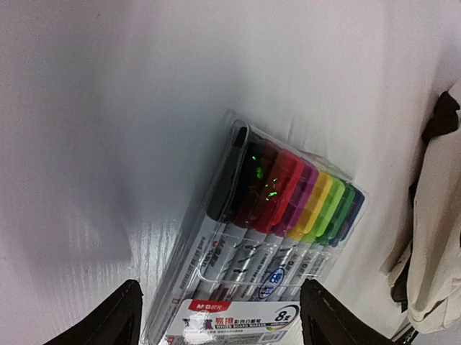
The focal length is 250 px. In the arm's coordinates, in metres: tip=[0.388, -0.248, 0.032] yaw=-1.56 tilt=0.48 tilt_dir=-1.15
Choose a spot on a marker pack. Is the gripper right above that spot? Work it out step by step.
Marker pack: pixel (280, 237)
Spot straight below the gripper: (208, 268)
Offset right in the picture: about 0.040 m
Offset up in the picture: about 0.008 m
Picture right, in the arm's axes = (cos(yaw), sin(yaw)) = (cos(-1.56), sin(-1.56)) = (0.011, -1.000)
Picture up, in the arm's axes = (-sin(yaw), cos(yaw)) = (1.000, 0.011)
Move = offset right * picture right + offset up * picture up = 0.040 * (0.011, -1.000) + 0.008 * (1.000, 0.011) = (0.008, -0.040) m
New position = tip + move = (0.388, -0.248) + (0.008, -0.040) = (0.396, -0.288) m
Length of the move = sqrt(0.008^2 + (-0.040)^2) = 0.041 m
Lined up (within 0.02 m)? 0.041 >= 0.02, so no
